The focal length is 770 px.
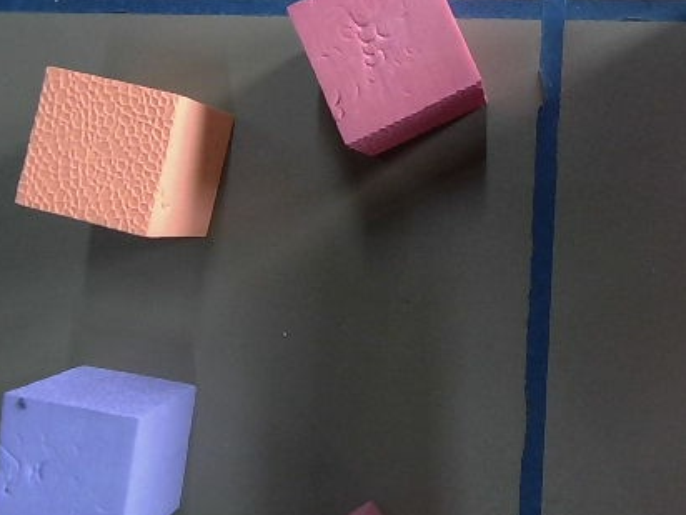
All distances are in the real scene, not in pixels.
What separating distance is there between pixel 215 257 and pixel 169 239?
25 mm

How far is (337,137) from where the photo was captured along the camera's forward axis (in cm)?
36.5

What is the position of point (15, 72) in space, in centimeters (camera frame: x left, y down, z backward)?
(16.4, -9.3, -39.9)

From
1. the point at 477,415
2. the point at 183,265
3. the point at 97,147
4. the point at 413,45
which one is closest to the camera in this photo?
the point at 413,45

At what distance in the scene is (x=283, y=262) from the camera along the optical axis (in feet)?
1.225

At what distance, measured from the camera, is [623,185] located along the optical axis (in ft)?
1.105

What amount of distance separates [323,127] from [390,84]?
0.072m

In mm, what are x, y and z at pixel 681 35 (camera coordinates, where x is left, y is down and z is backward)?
(-152, -99, -328)

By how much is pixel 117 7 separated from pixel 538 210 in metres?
0.229

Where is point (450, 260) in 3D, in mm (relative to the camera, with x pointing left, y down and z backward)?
(-50, 2, -356)

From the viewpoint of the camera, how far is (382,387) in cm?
36.6

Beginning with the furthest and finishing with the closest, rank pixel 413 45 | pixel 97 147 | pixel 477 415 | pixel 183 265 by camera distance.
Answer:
pixel 183 265 → pixel 477 415 → pixel 97 147 → pixel 413 45

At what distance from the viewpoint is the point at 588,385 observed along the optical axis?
345 mm

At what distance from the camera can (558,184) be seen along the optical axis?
34.3 centimetres

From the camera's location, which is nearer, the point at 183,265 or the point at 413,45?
the point at 413,45

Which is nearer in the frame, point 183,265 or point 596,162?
point 596,162

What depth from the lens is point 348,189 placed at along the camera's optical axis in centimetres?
36.5

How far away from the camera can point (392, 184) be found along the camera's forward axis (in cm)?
36.0

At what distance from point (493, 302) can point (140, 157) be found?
16.7cm

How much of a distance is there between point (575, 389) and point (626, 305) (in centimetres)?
4.5

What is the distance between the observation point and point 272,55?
37.0 cm

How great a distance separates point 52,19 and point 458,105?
214 millimetres

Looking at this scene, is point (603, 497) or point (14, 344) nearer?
point (603, 497)
